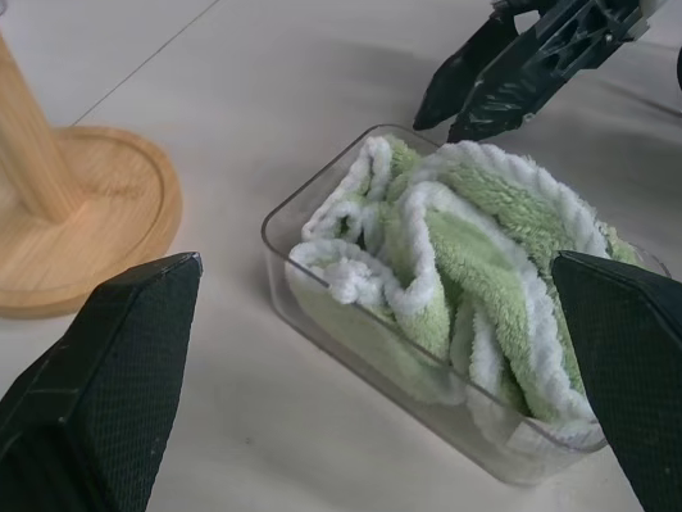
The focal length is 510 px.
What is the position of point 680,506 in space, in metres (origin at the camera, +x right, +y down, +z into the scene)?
(0.043, 0.032, 0.065)

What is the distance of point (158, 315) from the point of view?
0.257 ft

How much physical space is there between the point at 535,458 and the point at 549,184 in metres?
0.098

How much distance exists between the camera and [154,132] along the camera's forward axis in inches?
12.85

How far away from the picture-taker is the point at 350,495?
0.662ft

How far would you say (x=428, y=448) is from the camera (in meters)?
0.214

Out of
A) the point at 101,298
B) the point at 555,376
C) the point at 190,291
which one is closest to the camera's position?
the point at 101,298

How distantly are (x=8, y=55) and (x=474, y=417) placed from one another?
0.233 m

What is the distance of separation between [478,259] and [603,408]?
0.346ft

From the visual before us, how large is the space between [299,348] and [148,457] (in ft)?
0.543

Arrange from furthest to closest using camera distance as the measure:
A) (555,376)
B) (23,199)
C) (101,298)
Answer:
(23,199) > (555,376) > (101,298)

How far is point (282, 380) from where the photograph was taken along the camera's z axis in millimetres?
229

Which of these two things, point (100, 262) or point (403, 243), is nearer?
point (403, 243)

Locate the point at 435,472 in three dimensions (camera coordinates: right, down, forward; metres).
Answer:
(0.038, 0.089, 0.209)

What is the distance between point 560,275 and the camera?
0.101 metres

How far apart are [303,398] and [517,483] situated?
94 millimetres

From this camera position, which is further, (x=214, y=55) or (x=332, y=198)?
(x=214, y=55)

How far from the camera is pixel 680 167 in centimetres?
32.0

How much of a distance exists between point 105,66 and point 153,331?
36.1cm

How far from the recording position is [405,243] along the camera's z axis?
0.186 metres

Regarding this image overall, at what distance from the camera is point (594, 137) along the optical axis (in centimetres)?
33.2

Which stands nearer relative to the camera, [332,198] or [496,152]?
[496,152]

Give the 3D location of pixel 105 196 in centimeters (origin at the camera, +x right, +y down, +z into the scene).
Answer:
(-12.9, -3.2, 27.3)
